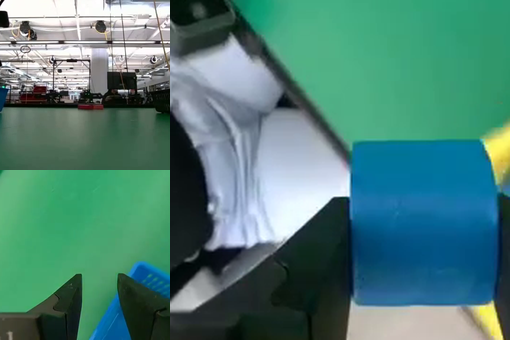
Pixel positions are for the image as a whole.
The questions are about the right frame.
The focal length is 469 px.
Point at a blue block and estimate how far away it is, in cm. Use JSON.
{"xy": [423, 293], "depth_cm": 9.2}
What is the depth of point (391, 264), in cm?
8.9
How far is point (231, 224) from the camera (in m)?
0.75
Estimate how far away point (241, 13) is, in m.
0.31
